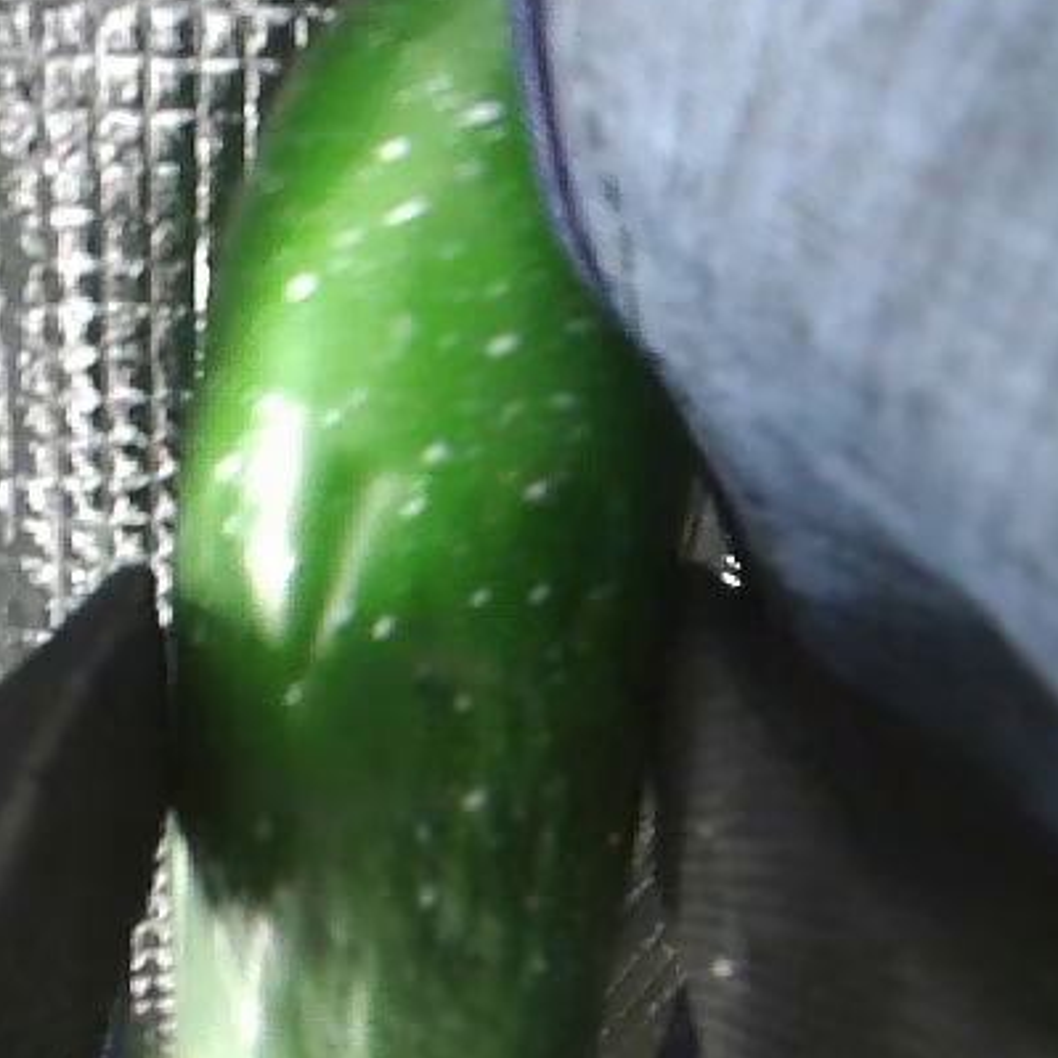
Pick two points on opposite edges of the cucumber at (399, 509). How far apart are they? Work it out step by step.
Physical size ≈ 4.0 cm
Endpoints: (182, 494), (679, 529)
Size in pixels = √((679 − 182)² + (529 − 494)²) = 498 px
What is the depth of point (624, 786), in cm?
10.6
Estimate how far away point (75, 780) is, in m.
0.09
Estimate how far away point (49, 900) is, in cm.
8.5
